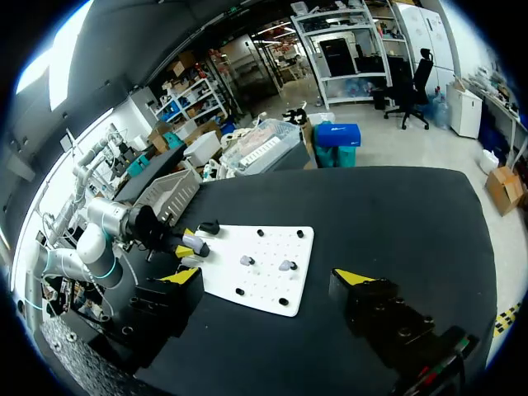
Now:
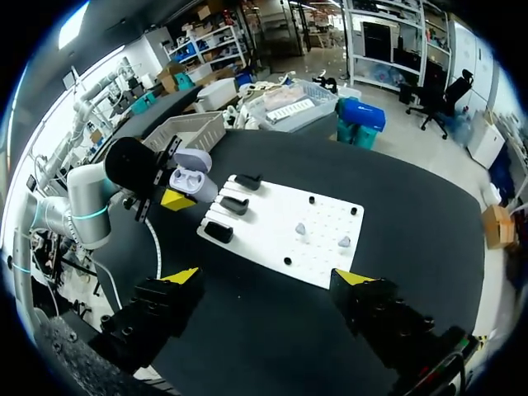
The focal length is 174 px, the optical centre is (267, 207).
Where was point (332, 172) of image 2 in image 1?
[283, 201]
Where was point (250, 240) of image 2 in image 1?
[211, 278]
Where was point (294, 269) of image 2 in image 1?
[248, 298]
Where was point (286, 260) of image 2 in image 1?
[238, 291]
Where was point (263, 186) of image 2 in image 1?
[222, 229]
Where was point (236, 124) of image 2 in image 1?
[218, 175]
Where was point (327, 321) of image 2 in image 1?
[285, 347]
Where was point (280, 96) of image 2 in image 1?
[253, 139]
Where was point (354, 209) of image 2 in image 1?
[300, 231]
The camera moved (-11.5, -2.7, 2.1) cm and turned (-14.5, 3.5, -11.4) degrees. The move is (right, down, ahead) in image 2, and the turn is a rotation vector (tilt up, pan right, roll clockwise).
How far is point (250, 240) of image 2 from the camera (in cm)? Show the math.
Match in image 1: (211, 278)
Lens distortion: too large to triangulate
Depth by eye ≈ 30.7 cm
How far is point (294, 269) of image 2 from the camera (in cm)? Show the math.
Match in image 1: (248, 298)
Lens distortion: too large to triangulate
Depth by eye ≈ 26.3 cm
